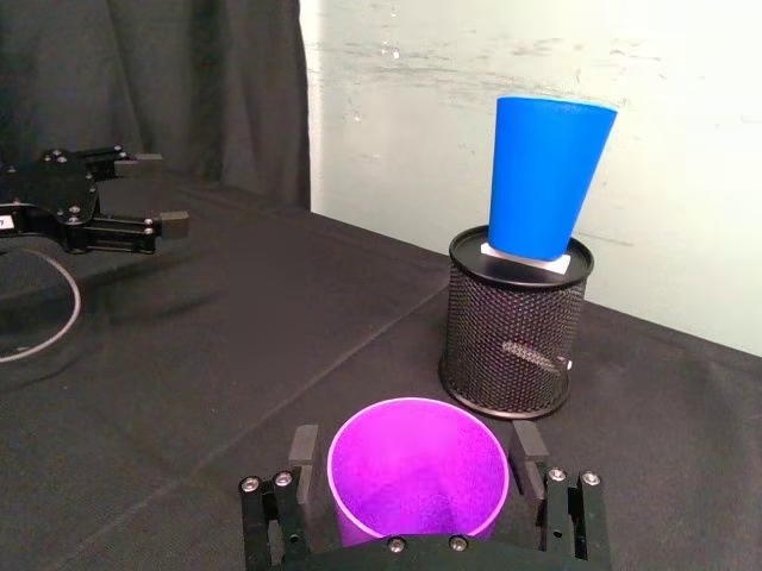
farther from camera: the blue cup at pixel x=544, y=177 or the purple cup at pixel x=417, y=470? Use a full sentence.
In this photo, of the blue cup at pixel x=544, y=177 and the purple cup at pixel x=417, y=470, the more distant one is the blue cup.
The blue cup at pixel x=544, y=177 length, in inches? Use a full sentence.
Taking its longest dimension, the blue cup at pixel x=544, y=177 measures about 3.4 in.
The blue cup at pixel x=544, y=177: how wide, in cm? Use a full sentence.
A grasp on the blue cup at pixel x=544, y=177 requires a jaw opening of about 5.1 cm.
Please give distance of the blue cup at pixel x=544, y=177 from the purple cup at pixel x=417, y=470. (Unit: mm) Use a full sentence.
Measured point to point, the blue cup at pixel x=544, y=177 and the purple cup at pixel x=417, y=470 are 158 mm apart.
